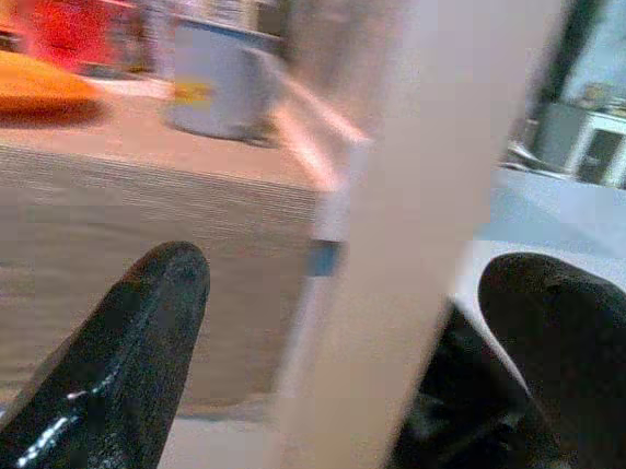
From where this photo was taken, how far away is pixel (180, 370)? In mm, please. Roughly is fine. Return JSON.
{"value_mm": 81}
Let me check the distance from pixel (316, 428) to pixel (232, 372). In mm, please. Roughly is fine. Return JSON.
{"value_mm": 89}
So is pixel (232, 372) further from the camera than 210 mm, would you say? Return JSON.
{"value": true}
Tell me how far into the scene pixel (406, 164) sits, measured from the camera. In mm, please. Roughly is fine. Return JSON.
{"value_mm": 267}
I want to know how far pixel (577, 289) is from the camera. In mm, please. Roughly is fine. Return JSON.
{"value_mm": 73}
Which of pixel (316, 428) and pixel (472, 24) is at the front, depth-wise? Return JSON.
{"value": "pixel (472, 24)"}
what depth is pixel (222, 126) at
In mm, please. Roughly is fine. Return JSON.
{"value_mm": 324}
